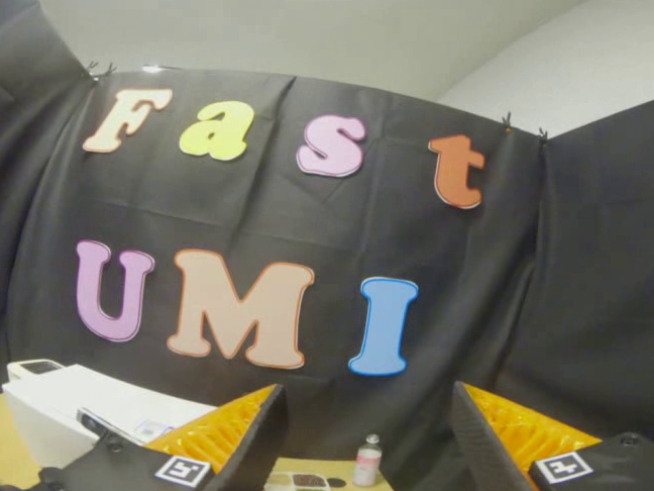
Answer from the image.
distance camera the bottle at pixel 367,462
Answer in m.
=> 0.595 meters
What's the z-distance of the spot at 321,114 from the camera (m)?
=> 0.965 meters
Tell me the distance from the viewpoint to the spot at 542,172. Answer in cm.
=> 92.8 centimeters
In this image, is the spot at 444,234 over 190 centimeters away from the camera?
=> no
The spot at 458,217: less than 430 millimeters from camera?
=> no
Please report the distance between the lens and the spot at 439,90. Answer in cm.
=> 242.8 centimeters
